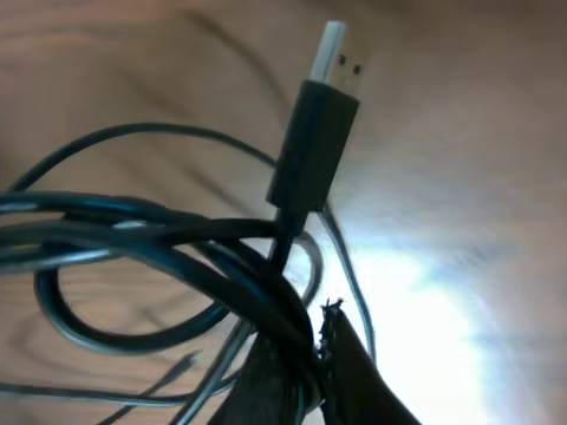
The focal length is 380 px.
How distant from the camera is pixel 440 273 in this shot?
0.234 m

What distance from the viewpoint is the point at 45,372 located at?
352 mm

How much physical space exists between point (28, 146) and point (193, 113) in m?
0.144

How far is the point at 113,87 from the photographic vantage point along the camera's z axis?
0.876 ft

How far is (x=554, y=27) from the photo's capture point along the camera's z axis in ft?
0.624

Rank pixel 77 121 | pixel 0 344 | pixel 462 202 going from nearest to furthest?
1. pixel 462 202
2. pixel 77 121
3. pixel 0 344

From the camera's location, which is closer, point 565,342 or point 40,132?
point 565,342

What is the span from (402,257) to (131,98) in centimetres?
21.0

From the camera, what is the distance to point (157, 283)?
294 mm

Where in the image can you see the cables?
(162, 230)

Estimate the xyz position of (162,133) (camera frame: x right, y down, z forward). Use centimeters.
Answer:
(-8.3, -5.4, 26.5)

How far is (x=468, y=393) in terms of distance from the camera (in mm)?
246

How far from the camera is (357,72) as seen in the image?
0.716ft

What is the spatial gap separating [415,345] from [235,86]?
20.4 centimetres

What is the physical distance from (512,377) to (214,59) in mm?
275

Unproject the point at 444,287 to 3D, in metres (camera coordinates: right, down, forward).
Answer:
(0.100, 0.047, 0.235)

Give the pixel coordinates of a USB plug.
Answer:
[319, 112]

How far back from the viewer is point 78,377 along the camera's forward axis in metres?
0.341

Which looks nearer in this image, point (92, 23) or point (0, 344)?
point (92, 23)
